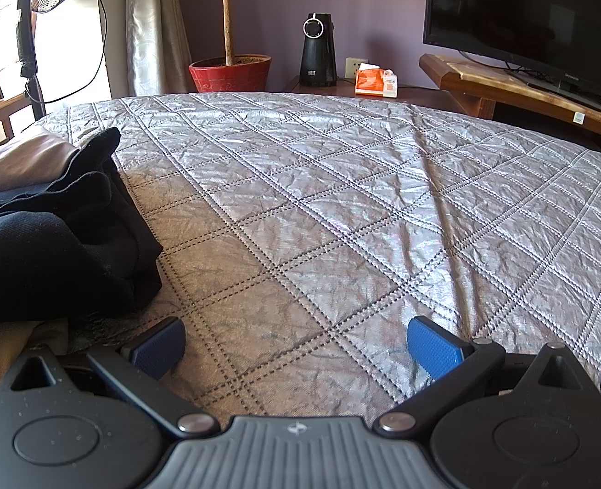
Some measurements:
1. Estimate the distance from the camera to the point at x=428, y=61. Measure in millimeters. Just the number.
948
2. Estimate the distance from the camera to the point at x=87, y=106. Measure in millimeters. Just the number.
489
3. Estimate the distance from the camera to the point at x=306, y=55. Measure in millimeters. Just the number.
970
